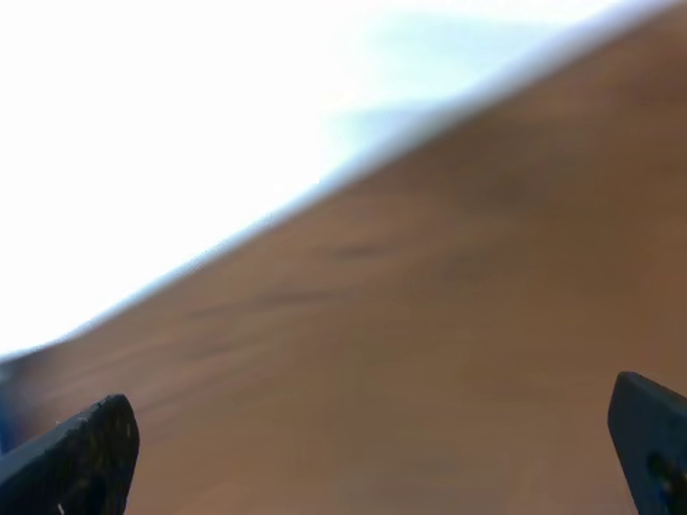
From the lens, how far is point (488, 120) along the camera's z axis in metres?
0.44

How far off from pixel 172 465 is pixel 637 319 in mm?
409

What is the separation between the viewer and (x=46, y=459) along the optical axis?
71mm

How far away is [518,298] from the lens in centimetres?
37.3

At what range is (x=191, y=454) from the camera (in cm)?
42.1

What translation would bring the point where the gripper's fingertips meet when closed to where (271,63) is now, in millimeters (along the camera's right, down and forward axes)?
(-51, -163, 214)

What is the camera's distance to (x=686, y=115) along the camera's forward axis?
380 millimetres

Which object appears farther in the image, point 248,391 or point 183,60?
point 248,391

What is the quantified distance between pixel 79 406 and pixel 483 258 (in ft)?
1.40

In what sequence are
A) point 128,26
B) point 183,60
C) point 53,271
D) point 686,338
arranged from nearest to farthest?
point 128,26 < point 183,60 < point 686,338 < point 53,271

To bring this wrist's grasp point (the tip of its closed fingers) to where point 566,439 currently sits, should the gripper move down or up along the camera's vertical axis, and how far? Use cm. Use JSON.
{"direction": "down", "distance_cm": 9.6}

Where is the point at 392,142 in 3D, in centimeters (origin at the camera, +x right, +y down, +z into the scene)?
(4.6, -10.7, 42.8)

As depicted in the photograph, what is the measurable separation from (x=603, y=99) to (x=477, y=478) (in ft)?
1.13

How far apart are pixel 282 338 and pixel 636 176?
0.34 m

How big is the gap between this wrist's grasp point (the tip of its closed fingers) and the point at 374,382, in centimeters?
30.3

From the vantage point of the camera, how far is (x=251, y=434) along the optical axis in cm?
40.9

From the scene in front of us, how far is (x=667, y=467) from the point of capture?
0.257 ft

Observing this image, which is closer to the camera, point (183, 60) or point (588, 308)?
point (183, 60)

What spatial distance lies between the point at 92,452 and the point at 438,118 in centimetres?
40.1

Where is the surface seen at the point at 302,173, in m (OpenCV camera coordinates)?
(-0.035, -0.073, 0.408)

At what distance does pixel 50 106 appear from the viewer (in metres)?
0.27

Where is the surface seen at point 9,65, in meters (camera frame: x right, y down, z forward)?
(-0.176, -0.102, 0.249)

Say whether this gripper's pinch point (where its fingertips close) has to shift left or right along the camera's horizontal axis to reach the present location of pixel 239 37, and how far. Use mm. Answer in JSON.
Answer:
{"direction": "left", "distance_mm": 67}

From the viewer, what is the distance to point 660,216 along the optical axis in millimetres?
358

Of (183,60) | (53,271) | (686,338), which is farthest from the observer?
(53,271)

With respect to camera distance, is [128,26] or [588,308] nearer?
[128,26]

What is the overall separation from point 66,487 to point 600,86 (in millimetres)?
483
